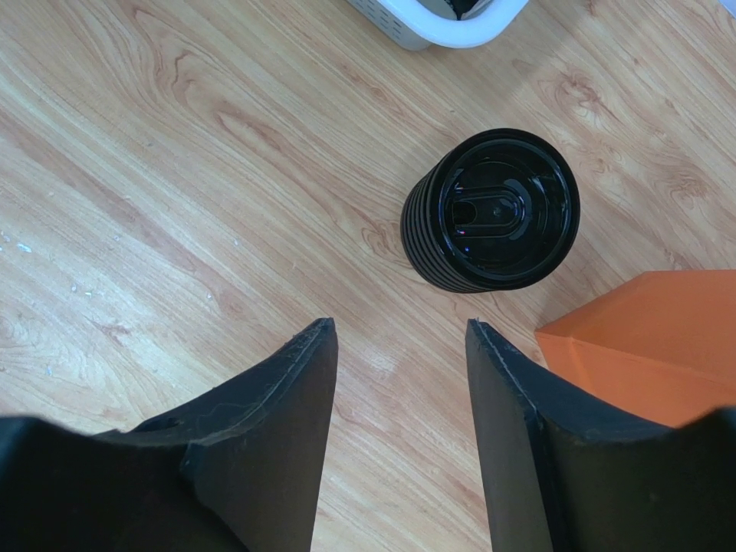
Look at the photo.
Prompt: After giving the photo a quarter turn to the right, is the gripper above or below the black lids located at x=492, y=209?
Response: above

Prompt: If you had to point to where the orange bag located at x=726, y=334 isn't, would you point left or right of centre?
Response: left

